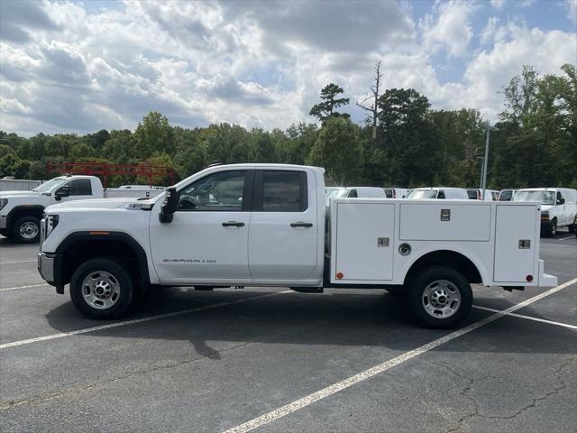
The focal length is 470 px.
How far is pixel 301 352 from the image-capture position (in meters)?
5.15

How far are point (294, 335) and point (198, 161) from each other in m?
56.7

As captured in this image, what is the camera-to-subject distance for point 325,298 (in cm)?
782

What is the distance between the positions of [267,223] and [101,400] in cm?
273

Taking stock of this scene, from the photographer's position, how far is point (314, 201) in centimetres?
593

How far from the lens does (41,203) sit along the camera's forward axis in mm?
14102

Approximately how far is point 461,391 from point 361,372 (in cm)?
93

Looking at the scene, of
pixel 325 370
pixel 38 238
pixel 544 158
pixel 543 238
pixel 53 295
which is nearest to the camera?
pixel 325 370

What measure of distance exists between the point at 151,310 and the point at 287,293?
2.34 m

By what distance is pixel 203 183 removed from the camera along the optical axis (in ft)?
19.7

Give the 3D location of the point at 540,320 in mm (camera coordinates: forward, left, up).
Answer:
(6598, -3559, -1471)

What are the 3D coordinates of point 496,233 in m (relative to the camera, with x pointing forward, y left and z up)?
(5.76, -2.56, -0.21)

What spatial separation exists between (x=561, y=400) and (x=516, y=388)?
1.21ft

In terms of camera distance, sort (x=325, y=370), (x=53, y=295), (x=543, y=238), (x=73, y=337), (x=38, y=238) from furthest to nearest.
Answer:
(x=543, y=238) → (x=38, y=238) → (x=53, y=295) → (x=73, y=337) → (x=325, y=370)

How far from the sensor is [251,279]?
19.6 ft

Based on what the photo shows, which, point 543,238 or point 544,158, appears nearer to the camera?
point 543,238

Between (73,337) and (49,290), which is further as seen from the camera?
(49,290)

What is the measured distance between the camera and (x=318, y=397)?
404cm

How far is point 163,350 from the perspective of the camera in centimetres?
514

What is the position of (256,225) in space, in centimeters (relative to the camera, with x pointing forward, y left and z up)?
(583, 40, -11)

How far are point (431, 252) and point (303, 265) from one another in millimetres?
1616

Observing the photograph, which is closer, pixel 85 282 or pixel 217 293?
pixel 85 282

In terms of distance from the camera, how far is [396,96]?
63.5 m
